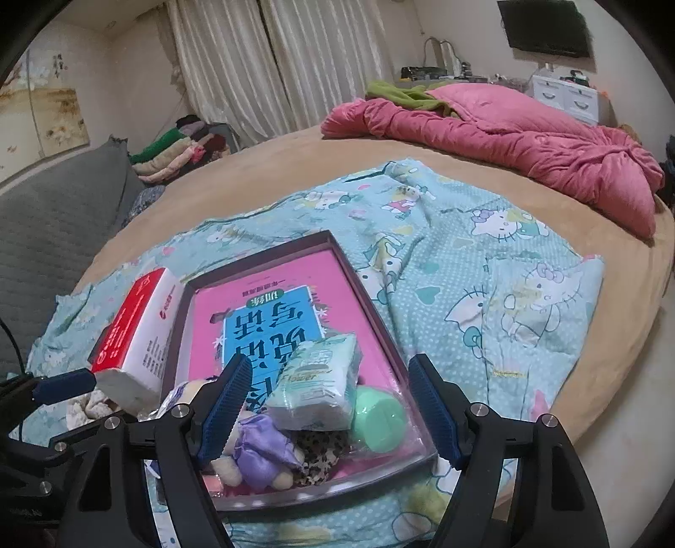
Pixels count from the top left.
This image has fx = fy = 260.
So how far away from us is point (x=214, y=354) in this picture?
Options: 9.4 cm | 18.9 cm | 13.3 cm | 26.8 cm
26.8 cm
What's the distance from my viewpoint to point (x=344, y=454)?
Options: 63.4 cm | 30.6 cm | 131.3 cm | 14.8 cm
14.8 cm
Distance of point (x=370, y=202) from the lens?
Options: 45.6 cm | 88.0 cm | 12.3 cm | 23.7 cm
45.6 cm
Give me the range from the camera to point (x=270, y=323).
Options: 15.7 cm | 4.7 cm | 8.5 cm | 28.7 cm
28.7 cm
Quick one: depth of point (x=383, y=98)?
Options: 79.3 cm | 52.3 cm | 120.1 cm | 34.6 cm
79.3 cm
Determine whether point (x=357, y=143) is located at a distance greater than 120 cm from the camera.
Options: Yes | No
No
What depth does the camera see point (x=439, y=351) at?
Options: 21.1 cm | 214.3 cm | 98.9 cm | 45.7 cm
21.1 cm
